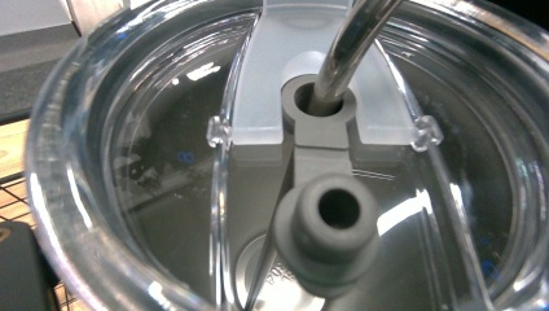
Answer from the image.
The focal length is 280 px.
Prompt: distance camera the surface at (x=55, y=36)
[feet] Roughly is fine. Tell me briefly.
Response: The camera depth at the surface at (x=55, y=36) is 5 feet.

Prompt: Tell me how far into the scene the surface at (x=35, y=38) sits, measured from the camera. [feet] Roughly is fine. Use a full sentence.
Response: The estimated depth of the surface at (x=35, y=38) from the camera is 4 feet.

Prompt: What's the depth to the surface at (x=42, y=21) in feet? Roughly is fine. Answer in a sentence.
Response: The distance from the camera to the surface at (x=42, y=21) comes out to 4 feet.

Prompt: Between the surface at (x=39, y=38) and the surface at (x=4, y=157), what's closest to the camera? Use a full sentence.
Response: Of the surface at (x=39, y=38) and the surface at (x=4, y=157), the camera is closer to the surface at (x=4, y=157).

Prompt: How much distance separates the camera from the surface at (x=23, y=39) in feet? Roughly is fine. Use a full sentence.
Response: In camera coordinates, the surface at (x=23, y=39) has a depth of 4 feet.

